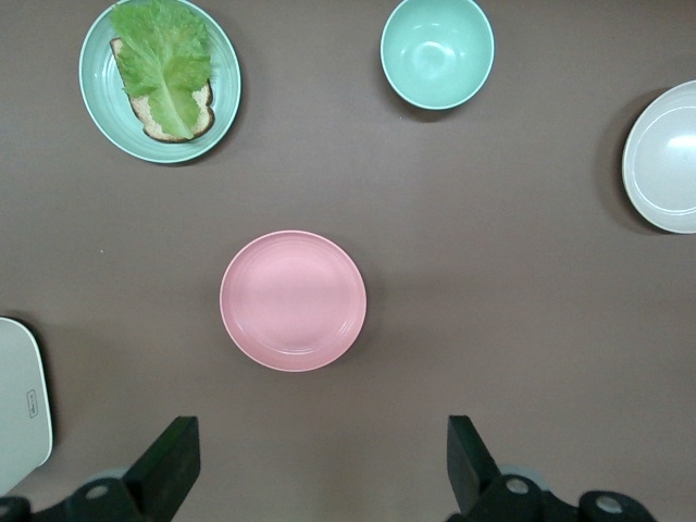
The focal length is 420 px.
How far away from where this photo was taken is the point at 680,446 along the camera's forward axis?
63.8cm

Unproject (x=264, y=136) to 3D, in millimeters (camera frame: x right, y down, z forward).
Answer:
(-115, -171, 557)

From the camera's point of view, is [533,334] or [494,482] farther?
[533,334]

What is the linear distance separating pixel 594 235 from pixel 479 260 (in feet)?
0.54

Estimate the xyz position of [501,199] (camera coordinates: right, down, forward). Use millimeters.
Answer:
(205, -90, 574)

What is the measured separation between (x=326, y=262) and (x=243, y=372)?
0.20 meters

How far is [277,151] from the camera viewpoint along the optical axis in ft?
1.84

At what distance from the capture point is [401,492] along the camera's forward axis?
25.37 inches

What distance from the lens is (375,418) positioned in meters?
0.62

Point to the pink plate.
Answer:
(291, 301)

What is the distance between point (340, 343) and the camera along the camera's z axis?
586mm

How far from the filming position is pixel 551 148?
56.3 cm

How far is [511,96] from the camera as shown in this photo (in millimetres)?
552

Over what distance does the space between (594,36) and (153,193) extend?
2.020 feet

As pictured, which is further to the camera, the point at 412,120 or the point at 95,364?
the point at 95,364

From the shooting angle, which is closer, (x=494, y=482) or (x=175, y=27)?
(x=494, y=482)

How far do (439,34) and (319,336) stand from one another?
16.86 inches

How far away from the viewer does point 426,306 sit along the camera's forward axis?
1.961 feet
